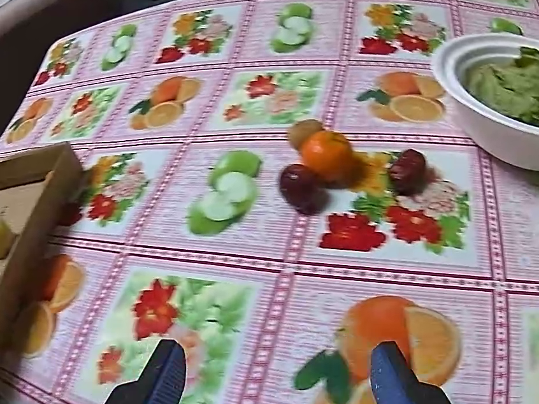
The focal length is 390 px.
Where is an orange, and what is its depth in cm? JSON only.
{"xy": [373, 321], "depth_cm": 19.8}
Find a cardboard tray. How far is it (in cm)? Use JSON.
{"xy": [26, 192], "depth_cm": 34.9}
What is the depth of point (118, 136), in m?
0.37
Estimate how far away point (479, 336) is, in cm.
17.7
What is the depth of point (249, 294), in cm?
22.5
